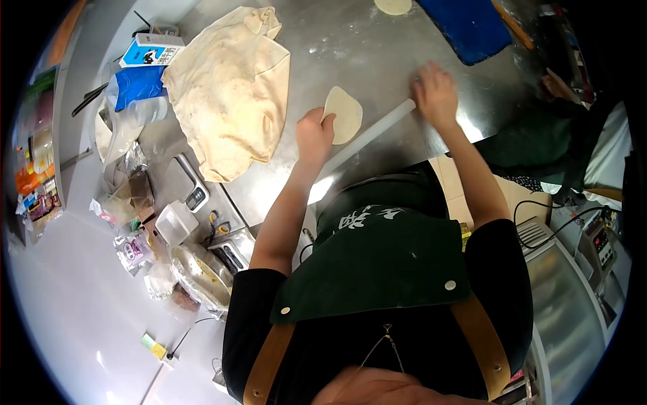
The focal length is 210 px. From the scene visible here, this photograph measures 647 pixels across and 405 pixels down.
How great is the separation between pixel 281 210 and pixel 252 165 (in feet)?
0.913

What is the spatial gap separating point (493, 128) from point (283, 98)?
567mm

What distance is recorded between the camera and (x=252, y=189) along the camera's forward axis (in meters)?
0.609

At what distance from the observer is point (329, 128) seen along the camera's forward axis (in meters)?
0.375

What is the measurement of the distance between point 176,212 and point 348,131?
64.9 cm

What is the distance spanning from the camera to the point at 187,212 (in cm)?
66.9

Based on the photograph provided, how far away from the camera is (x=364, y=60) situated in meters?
0.389

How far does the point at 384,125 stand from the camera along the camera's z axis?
44.5cm

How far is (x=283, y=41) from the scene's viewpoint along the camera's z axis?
0.396 metres

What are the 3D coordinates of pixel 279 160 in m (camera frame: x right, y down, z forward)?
(-0.114, -0.120, 0.547)

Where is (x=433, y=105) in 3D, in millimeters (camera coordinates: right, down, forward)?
(214, -191, 323)

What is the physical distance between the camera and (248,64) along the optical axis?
16.76 inches

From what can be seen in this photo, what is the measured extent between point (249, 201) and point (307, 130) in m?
0.367

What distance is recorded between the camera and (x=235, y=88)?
438 mm

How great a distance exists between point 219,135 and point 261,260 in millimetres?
385

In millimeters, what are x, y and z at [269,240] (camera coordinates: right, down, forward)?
(-90, 62, 350)

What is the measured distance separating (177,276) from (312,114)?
919 mm

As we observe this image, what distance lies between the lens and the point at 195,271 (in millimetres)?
825
